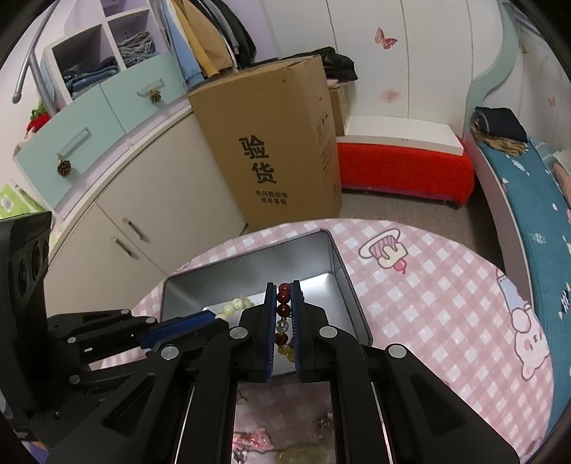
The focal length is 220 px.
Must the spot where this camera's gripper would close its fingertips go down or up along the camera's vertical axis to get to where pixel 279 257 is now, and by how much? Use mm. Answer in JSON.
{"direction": "up", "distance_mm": 21}

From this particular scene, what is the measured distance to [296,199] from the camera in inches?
35.97

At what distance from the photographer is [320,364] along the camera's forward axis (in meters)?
0.067

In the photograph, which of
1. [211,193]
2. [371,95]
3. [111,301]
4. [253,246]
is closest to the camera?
[253,246]

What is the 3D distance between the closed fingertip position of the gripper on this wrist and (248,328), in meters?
0.047

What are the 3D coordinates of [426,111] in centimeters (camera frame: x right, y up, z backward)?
(85.7, 74.7, -93.3)

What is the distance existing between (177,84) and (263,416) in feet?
3.512

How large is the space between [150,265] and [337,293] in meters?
0.716

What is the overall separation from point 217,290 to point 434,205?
4.250ft

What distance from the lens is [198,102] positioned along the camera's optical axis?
26.05 inches

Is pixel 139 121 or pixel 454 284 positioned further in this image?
pixel 139 121

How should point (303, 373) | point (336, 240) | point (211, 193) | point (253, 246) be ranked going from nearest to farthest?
point (303, 373) < point (336, 240) < point (253, 246) < point (211, 193)

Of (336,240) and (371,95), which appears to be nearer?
(336,240)

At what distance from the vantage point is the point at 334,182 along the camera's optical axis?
100.8cm

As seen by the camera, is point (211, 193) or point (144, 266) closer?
point (144, 266)

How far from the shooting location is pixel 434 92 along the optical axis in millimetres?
813

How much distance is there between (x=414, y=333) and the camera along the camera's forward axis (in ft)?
0.499

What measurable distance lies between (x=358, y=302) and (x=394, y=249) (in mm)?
116

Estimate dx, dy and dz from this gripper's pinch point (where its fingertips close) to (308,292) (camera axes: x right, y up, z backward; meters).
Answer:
(0.025, -0.016, -0.076)

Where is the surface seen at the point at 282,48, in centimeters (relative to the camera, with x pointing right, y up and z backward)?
(0.6, 110.1, -92.8)

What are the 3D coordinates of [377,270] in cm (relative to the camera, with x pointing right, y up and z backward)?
(9.3, -3.2, -20.0)

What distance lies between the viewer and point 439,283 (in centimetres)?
17.1

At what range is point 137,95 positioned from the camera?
1.843 ft

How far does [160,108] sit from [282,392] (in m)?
0.962

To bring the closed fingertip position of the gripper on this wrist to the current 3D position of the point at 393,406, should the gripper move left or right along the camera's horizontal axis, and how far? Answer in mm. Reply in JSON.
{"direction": "right", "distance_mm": 34}

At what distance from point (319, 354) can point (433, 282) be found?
0.548 ft

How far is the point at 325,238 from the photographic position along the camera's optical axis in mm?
167
